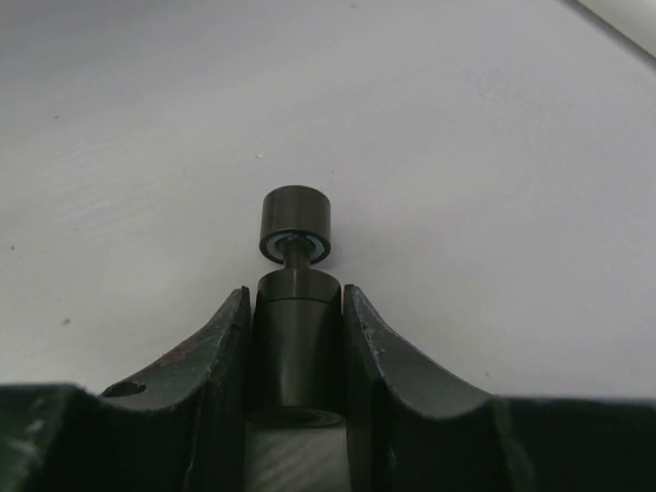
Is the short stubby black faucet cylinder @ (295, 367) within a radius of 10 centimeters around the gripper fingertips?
yes
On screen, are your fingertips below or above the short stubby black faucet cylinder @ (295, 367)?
above
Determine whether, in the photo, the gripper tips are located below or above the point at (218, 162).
below
